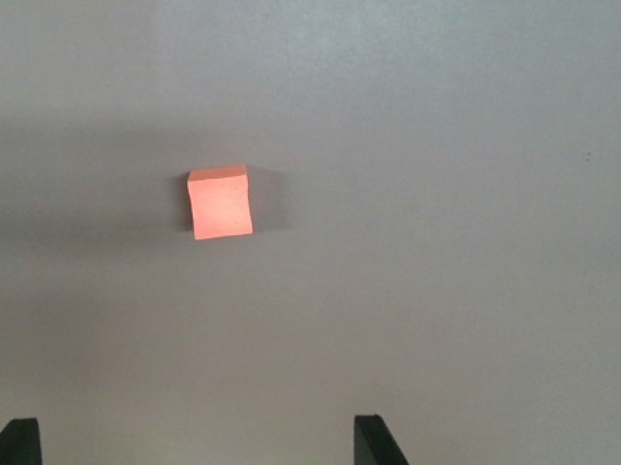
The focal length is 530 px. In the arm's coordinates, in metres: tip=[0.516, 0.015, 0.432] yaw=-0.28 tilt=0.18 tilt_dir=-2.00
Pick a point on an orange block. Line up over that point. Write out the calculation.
Orange block: pixel (219, 190)
Going straight down, the gripper lands at: (229, 177)
Error right in the image ≈ -0.010 m
Error up in the image ≈ -0.012 m
Image right, in the arm's axes = (cos(yaw), sin(yaw)) = (cos(-0.28), sin(-0.28)) = (0.961, -0.276)
Image up, in the arm's axes = (-sin(yaw), cos(yaw)) = (0.276, 0.961)
Move = error right · image right + error up · image up = -0.010 · (0.961, -0.276) + (-0.012) · (0.276, 0.961) = (-0.013, -0.009) m
Target = tip + move = (0.516, 0.015) + (-0.013, -0.009) = (0.503, 0.006) m
Length of the move = √((-0.013)² + (-0.009)²) = 0.016 m
Lined up already (within 0.02 m)? 0.016 < 0.02, so yes
